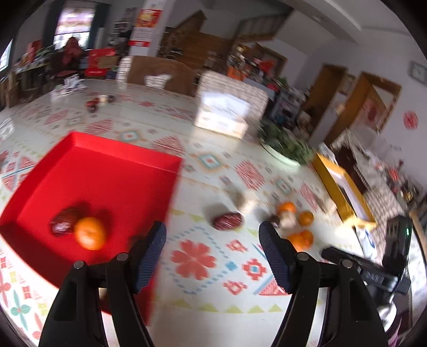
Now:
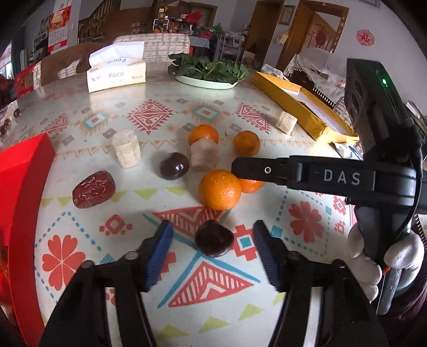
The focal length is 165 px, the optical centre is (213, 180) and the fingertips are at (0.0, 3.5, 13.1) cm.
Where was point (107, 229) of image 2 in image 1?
[231, 247]
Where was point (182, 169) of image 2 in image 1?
[277, 226]
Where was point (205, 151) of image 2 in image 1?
[289, 220]
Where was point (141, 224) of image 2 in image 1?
[252, 250]
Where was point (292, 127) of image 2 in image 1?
[331, 211]
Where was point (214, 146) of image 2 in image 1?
[294, 218]
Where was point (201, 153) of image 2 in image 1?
[288, 220]
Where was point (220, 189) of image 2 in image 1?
[295, 245]
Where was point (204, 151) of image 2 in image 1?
[289, 220]
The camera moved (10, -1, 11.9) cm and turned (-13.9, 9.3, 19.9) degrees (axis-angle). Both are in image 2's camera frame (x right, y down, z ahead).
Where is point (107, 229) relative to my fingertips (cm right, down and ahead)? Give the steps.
Match in image 1: (231, 247)
Lens distortion: too large to triangulate
Depth by eye ≈ 11.2 cm
Right of the camera ≈ -8.8 cm
Down from the camera ≈ 4.2 cm
Offset = (right, down, depth) − fingertips = (-8.8, 4.2, 11.2) − (0.0, 3.5, 13.1) = (-8.8, 0.7, -1.9) cm
If I closed now, would that point be between the fingertips? no
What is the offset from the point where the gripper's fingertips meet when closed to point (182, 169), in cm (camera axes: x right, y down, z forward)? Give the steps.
Match in image 1: (277, 226)
Lens distortion: too large to triangulate
Depth by eye ≈ 14.7 cm
Right of the camera = (x − centre x) × depth / focal length = (182 − 213) × 14.7 / 165 = -2.8 cm
Down from the camera = (y − centre y) × depth / focal length = (169 − 180) × 14.7 / 165 = -1.0 cm
Offset = (right, down, depth) − fingertips = (-2.8, -1.0, 14.7) − (0.0, 3.5, 13.1) = (-2.8, -4.5, 1.6) cm
If I closed now, would that point be between the fingertips? no
